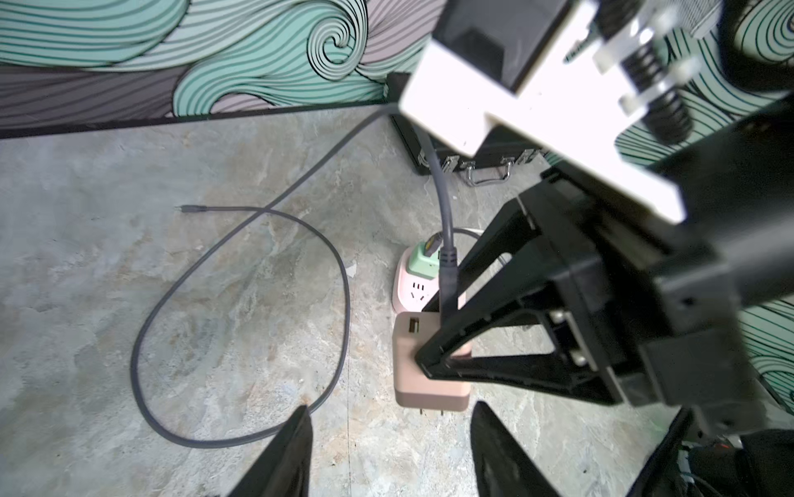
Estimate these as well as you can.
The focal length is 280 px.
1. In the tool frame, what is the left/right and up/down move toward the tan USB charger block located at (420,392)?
Right: 15 mm, down: 39 mm.
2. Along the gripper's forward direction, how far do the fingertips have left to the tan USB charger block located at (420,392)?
38 mm.
